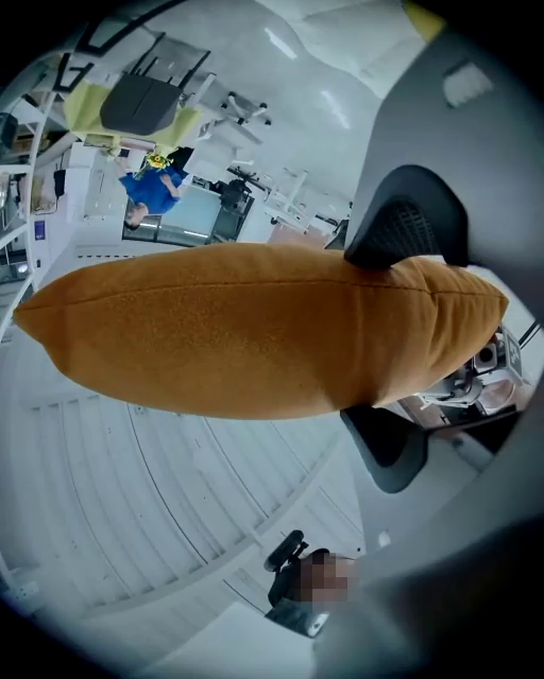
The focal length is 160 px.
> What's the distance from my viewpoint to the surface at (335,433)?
2.22 meters
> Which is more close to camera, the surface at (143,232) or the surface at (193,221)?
the surface at (143,232)
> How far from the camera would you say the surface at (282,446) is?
1.73 meters
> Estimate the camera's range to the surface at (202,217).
3.67 meters
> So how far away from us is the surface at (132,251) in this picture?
2.99 meters
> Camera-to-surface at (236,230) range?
4.54 meters
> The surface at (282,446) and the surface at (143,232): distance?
5.38 meters
